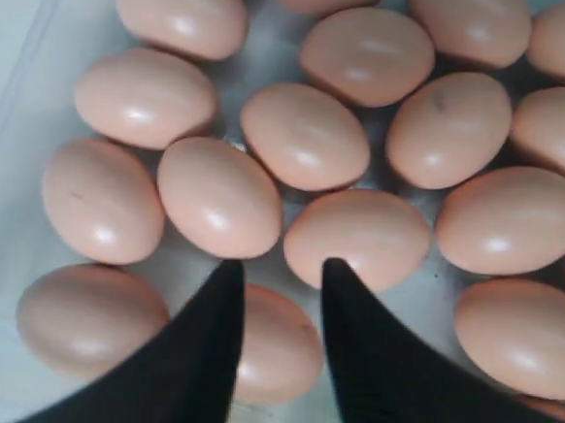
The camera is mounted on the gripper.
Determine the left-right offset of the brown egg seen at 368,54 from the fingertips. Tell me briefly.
Taken left-right from the claw, the brown egg seen at 368,54 is located 3.5 centimetres right.
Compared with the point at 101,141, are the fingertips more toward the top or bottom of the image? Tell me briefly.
The fingertips are closer to the bottom edge than the point at 101,141.
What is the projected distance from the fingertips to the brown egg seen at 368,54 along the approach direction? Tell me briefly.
The axial distance from the jaws to the brown egg seen at 368,54 is 9.6 centimetres.
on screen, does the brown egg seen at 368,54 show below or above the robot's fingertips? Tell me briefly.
In the picture, the brown egg seen at 368,54 is above the robot's fingertips.
